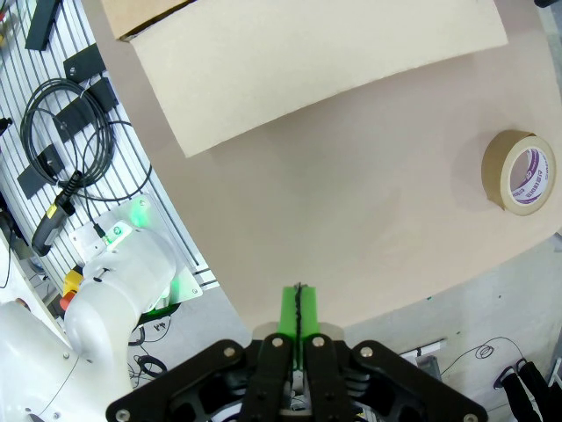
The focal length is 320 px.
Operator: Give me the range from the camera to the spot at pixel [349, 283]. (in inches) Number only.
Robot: 17.4
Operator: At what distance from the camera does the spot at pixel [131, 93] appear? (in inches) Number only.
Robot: 13.6
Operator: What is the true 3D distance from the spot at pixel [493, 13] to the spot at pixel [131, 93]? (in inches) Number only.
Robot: 16.5
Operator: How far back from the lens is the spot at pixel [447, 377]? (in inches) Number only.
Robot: 70.7
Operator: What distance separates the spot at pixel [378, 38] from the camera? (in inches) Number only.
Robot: 8.8
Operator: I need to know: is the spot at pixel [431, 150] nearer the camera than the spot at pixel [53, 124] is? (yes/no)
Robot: Yes.
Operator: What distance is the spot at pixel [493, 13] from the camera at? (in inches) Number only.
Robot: 7.8
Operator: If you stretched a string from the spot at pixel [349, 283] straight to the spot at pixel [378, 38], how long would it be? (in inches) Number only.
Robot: 12.9
